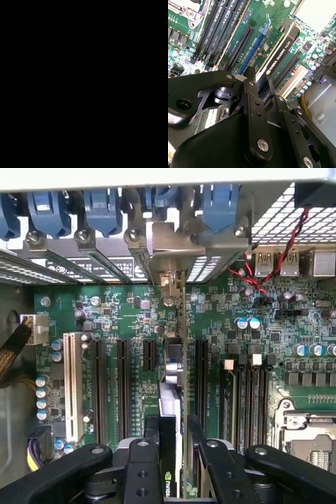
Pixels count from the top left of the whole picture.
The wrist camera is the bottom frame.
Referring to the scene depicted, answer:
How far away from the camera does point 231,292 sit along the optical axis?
21.6cm

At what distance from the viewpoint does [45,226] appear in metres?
0.097

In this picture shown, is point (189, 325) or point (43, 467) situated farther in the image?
point (189, 325)

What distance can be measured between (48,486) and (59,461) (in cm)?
1.5

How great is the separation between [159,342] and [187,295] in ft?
0.139

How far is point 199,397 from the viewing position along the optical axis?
0.720ft

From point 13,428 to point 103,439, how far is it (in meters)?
0.069

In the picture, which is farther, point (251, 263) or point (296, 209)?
point (251, 263)

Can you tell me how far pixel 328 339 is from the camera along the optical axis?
218 mm

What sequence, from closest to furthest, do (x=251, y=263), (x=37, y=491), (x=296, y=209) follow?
(x=37, y=491)
(x=296, y=209)
(x=251, y=263)

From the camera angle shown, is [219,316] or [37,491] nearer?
[37,491]

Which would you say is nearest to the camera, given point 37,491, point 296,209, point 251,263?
point 37,491

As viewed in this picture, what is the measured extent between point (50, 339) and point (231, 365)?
14.2 cm

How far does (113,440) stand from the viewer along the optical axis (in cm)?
22.3

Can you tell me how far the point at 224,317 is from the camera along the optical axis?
21.7 cm

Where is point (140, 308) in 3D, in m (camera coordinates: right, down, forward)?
(-0.022, -0.022, 0.218)

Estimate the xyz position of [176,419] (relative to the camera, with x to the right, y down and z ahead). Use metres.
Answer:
(0.004, 0.045, 0.150)

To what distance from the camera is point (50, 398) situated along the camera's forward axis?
0.220m

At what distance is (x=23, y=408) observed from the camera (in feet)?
0.699

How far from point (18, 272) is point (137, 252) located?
82 mm

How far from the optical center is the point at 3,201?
0.093 m

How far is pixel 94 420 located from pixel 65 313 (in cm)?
8.9

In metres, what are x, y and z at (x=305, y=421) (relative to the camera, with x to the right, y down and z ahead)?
(0.107, 0.067, 0.219)
